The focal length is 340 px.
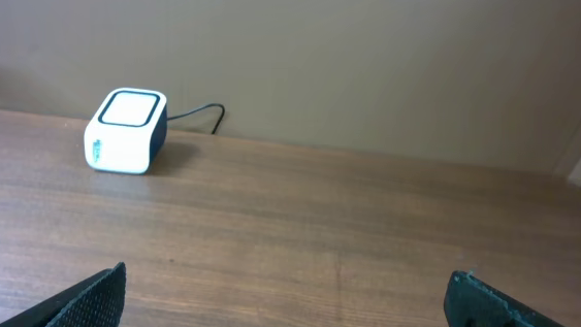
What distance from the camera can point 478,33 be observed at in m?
0.549

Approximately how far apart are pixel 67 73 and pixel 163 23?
0.676ft

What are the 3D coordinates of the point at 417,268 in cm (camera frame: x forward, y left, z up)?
(37.3, -14.1, -11.7)

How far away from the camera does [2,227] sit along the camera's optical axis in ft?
1.139

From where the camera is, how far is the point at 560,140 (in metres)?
0.630

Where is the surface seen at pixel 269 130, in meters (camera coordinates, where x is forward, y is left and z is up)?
(0.630, 0.039, 0.062)

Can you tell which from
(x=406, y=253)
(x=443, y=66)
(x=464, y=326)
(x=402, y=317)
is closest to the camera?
(x=464, y=326)

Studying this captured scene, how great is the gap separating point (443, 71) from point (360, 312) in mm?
445

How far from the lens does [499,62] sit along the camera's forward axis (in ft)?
1.868

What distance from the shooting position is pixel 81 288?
0.253 feet

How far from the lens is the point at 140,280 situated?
311 mm

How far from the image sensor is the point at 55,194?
1.338ft

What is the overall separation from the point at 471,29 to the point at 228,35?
398 millimetres

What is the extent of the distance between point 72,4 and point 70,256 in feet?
1.424

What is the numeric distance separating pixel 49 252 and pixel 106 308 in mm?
311

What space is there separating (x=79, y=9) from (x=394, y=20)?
51.5 centimetres

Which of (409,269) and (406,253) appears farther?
(406,253)

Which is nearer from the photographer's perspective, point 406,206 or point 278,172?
point 406,206

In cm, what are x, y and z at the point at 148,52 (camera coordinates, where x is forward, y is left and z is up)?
(56.9, 24.5, 19.2)

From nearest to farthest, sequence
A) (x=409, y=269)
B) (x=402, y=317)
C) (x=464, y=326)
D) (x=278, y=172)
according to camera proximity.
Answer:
(x=464, y=326) → (x=402, y=317) → (x=409, y=269) → (x=278, y=172)

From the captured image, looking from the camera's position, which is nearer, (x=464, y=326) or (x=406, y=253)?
(x=464, y=326)

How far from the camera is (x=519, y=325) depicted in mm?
67

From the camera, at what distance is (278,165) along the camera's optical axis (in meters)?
0.548
